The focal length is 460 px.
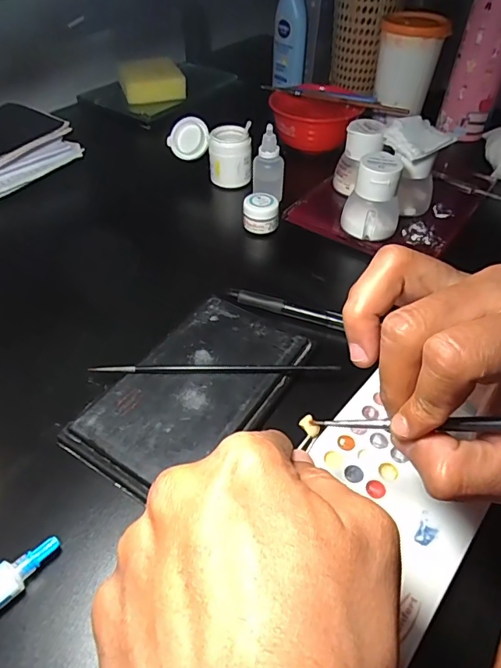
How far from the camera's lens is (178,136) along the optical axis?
49.0 centimetres

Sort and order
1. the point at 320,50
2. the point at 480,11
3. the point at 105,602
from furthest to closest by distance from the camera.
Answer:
the point at 320,50, the point at 480,11, the point at 105,602

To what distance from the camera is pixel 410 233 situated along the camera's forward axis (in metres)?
0.42

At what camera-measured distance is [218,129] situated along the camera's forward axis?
48.2 centimetres

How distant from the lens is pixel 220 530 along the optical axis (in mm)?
138

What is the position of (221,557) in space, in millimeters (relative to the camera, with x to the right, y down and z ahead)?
(-8, 64, 132)

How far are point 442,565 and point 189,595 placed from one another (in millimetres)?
150

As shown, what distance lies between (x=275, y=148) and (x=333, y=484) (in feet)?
1.17

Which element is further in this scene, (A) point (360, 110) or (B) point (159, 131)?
(B) point (159, 131)

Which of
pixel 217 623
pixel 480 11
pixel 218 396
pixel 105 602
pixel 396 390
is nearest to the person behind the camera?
pixel 217 623

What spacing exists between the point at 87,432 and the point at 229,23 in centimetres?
77.1

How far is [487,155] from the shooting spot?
533 millimetres

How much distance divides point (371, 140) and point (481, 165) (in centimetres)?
18.8

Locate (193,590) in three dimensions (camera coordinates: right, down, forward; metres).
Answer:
(-0.016, 0.072, 0.130)

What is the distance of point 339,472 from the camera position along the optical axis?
25.9cm

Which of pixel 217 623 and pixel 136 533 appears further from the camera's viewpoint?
pixel 136 533

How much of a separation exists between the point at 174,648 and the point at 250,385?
0.18 meters

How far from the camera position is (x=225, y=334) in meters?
0.33

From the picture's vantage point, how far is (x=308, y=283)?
0.55 metres

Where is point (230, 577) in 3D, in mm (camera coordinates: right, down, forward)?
(-5, 67, 127)

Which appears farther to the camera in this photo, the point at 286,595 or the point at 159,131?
the point at 159,131

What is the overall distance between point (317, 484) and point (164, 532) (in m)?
0.06

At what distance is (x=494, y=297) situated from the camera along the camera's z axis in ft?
0.59
